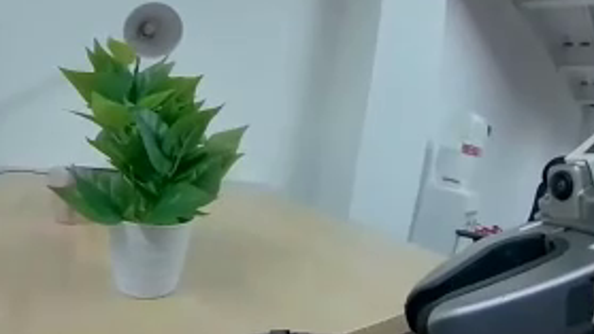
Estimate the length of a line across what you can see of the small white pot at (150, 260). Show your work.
Actual size ≈ 8.3 cm
Edges: (112, 259), (185, 262)
Size in pixels = √((185 - 112)² + (262 - 259)²) = 73 px
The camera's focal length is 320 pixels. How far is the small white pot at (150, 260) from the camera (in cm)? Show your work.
Depth = focal length · actual size / size in pixels = 320 · 8.3 / 73 = 36.4 cm
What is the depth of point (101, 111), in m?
0.29
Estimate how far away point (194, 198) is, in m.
0.33
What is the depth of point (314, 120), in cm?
147.8
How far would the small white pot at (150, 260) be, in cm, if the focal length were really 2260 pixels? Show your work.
Depth = focal length · actual size / size in pixels = 2260 · 8.3 / 73 = 257.0 cm
